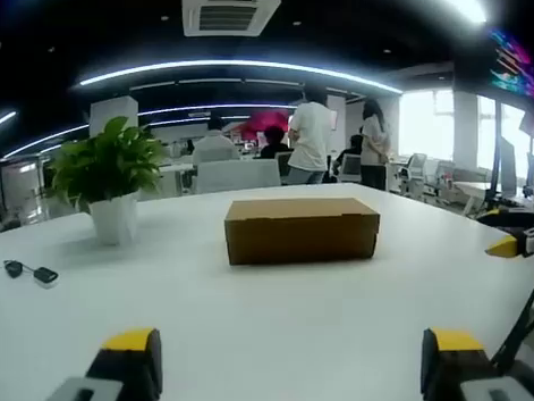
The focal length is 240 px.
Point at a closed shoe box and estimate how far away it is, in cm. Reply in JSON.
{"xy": [302, 231], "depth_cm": 44.9}
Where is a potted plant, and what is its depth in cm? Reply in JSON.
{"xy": [109, 175], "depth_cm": 45.2}
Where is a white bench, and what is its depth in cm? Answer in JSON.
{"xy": [281, 328], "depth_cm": 29.5}
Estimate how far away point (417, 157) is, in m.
3.717
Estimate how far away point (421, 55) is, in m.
2.878
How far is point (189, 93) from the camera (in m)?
4.971
